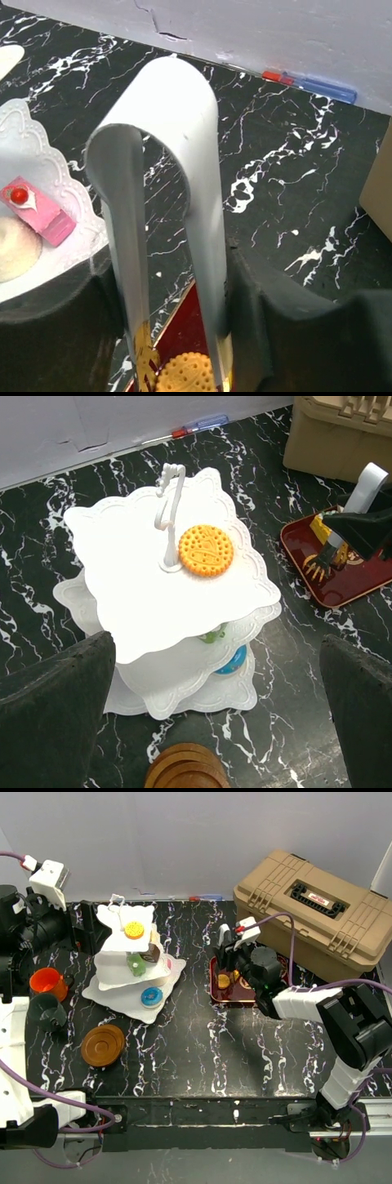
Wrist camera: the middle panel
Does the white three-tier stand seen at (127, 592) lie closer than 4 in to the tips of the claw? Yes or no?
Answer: No.
